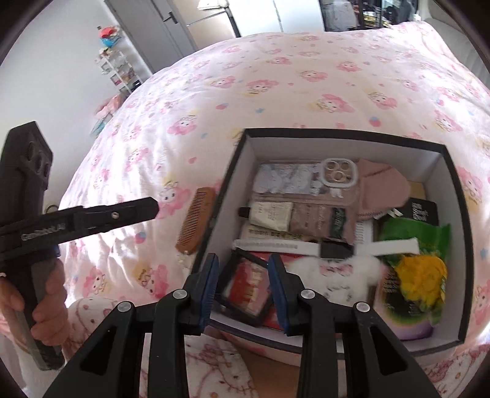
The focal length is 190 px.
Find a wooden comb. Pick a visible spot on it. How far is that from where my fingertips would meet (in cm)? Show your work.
Where the fingertips would meet: pixel (243, 261), depth ~ 12.9 cm
Wooden comb: pixel (199, 212), depth ~ 31.5 cm
Forward = object depth - fingertip depth = 31.5 - 12.9 = 18.6 cm
Right of the fingertips ~ -7.3 cm
Down from the fingertips ~ -3.3 cm
Straight-line distance = sqrt(forward**2 + right**2 + down**2) = sqrt(18.6**2 + (-7.3)**2 + (-3.3)**2) = 20.3 cm
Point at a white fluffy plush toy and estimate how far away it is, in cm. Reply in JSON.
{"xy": [344, 282], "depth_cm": 14.6}
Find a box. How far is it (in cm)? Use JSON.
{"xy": [269, 148], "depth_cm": 25.6}
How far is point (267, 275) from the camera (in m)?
0.20
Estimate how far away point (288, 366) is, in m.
0.17
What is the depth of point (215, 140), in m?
0.38
